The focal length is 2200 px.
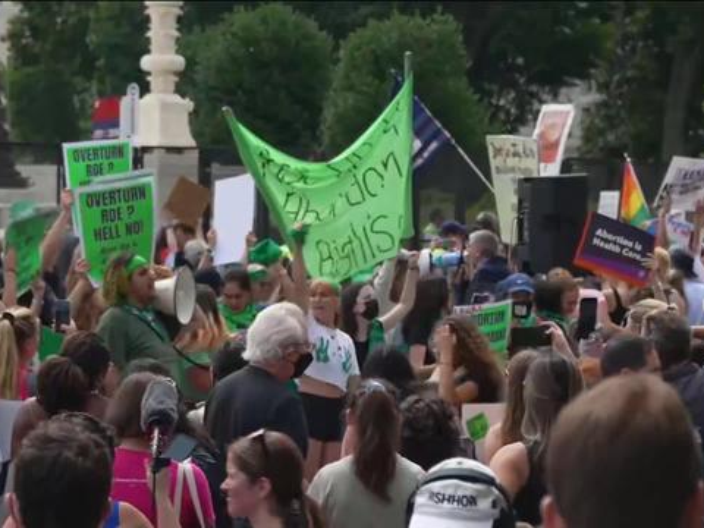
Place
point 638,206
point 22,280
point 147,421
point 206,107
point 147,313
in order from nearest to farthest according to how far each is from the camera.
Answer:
point 147,421, point 147,313, point 22,280, point 638,206, point 206,107

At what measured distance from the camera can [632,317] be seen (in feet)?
30.2

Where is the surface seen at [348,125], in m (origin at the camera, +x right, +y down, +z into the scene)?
(-0.06, -2.40, 38.06)

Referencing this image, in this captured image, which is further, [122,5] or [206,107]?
[122,5]

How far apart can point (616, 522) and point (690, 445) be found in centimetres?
17

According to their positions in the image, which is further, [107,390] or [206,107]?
[206,107]

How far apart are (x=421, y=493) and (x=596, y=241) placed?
360 inches

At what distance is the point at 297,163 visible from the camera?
12.9 meters

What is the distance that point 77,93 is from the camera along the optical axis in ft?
231

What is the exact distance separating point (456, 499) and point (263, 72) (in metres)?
38.1

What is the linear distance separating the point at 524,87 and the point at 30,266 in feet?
148

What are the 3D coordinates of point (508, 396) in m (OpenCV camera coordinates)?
(0.50, 0.42, 6.98)

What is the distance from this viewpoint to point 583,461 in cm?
313

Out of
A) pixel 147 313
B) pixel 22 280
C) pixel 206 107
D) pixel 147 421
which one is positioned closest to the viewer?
pixel 147 421

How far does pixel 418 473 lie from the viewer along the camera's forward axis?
6.42 m

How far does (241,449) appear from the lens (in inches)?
225

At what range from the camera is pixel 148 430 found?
6.11m

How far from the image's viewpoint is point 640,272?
42.2 feet

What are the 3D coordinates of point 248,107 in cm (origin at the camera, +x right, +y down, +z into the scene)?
(-198, -299, 4201)

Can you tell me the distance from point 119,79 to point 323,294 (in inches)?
1907

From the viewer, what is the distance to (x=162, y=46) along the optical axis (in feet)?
95.1

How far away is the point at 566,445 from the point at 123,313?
6.11 meters

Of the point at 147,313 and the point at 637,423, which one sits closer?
the point at 637,423
